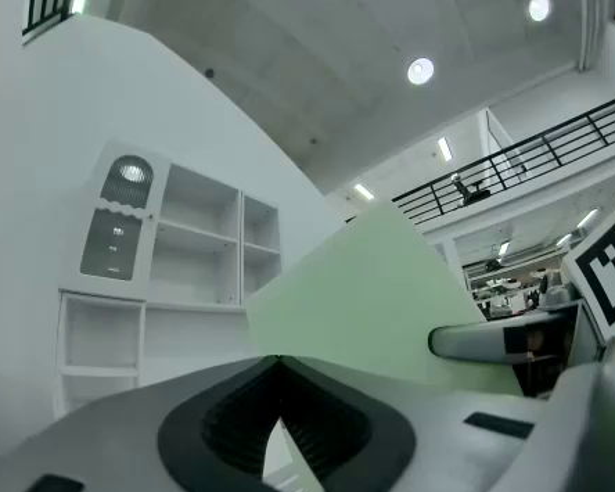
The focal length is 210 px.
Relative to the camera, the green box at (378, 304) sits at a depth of 18.7 centimeters.
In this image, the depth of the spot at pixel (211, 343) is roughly 92.5 centimeters.
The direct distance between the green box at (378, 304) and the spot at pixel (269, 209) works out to 115.9 centimeters.
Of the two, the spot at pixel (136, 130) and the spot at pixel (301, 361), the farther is the spot at pixel (136, 130).
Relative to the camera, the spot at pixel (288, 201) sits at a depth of 183.4 centimeters.
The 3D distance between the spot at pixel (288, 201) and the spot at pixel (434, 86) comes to 541.5 centimeters.
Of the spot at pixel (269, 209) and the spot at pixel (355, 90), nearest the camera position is the spot at pixel (269, 209).
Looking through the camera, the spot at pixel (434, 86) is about 416.9 centimeters away.
